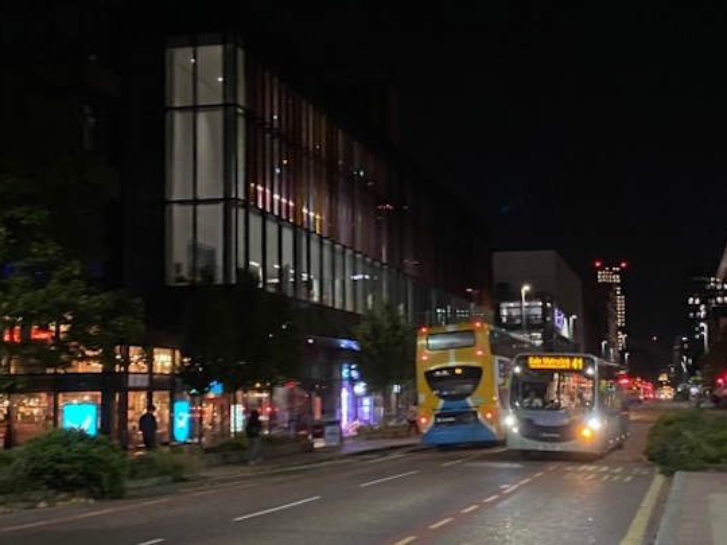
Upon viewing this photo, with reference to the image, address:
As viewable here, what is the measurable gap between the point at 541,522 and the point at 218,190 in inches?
1047

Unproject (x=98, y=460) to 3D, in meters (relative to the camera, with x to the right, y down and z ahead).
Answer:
(-5.22, 3.72, 19.82)

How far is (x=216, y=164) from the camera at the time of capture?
1554 inches

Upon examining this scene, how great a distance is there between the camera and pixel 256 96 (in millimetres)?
41452

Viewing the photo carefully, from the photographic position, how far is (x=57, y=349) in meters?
22.6

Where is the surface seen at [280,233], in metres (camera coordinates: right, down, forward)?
(-3.59, -1.69, 43.41)

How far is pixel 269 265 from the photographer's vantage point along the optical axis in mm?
42132

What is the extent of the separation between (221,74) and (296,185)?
7.22 meters

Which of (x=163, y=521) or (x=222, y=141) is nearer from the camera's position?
(x=163, y=521)

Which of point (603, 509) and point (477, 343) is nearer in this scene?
point (603, 509)

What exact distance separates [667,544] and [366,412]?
45756mm

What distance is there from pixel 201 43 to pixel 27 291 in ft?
68.2

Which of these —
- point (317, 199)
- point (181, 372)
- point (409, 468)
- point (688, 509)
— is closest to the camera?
point (688, 509)

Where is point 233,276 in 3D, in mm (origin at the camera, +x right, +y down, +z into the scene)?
(-5030, 156, 38805)

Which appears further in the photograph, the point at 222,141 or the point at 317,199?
the point at 317,199

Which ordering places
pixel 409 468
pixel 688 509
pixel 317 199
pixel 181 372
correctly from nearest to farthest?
pixel 688 509 < pixel 409 468 < pixel 181 372 < pixel 317 199

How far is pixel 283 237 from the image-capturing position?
43.8m

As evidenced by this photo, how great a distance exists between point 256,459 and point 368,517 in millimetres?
14892

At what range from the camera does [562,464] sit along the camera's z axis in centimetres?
2704

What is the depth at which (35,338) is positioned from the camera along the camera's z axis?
76.2 feet

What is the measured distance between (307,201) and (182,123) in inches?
353

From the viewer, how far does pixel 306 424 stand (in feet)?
122

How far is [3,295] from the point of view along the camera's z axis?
21.1m
